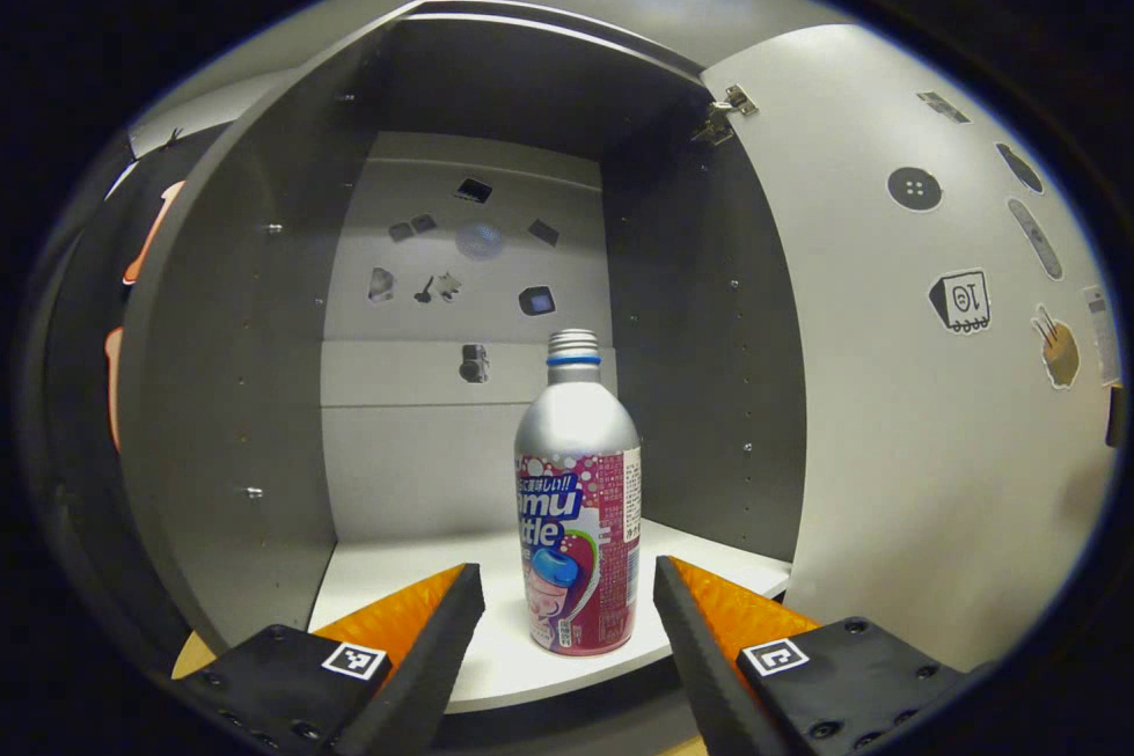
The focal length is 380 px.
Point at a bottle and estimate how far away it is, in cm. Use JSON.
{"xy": [578, 503], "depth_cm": 16.4}
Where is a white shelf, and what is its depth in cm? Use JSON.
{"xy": [428, 563], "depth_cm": 30.2}
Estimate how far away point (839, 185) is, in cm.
17.5
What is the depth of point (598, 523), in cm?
16.5
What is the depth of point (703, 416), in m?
0.344
